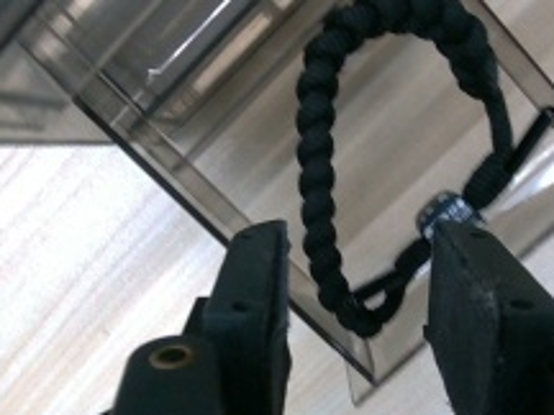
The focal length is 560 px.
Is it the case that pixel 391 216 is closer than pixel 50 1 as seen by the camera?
No

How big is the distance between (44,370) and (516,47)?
18.4 cm

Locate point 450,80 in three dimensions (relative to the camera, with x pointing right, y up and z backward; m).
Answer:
(0.053, 0.038, -0.166)

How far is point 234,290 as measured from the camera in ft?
0.262

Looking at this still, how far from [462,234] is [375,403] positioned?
105 mm

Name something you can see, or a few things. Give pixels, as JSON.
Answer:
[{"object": "black braided bracelet", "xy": [337, 160]}, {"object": "smoky clear plastic box", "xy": [157, 60]}]

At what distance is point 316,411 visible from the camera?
0.599 ft

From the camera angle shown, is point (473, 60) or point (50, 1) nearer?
point (50, 1)

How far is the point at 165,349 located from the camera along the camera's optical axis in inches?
2.87

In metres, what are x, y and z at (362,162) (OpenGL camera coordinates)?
(0.027, 0.014, -0.172)

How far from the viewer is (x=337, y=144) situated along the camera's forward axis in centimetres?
17.2

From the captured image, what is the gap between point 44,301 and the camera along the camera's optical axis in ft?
0.617

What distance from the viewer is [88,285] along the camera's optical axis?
0.610 feet

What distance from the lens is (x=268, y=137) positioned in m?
0.174

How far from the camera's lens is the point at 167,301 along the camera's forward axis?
0.602ft

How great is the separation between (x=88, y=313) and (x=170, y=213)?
0.144 ft

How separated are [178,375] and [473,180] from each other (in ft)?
0.310
